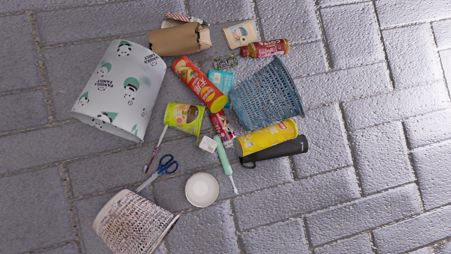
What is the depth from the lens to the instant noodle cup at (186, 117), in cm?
107.4
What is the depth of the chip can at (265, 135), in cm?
108.6
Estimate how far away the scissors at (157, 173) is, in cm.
105.4
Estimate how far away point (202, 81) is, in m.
1.030
